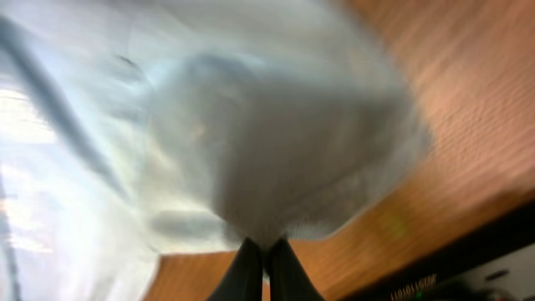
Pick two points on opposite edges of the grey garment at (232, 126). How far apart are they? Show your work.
Real size ≈ 25.3 cm
Endpoints: (53, 126), (425, 126)
Size in pixels = 425 − 53 = 372 px
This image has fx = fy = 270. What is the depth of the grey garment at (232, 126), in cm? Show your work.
Depth = focal length × real size / size in pixels = 270 × 25.3 / 372 = 18.4 cm
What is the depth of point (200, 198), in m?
0.215
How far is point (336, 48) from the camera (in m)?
0.142
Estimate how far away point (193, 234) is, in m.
0.250
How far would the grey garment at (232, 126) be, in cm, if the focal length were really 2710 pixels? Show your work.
Depth = focal length × real size / size in pixels = 2710 × 25.3 / 372 = 184.3 cm
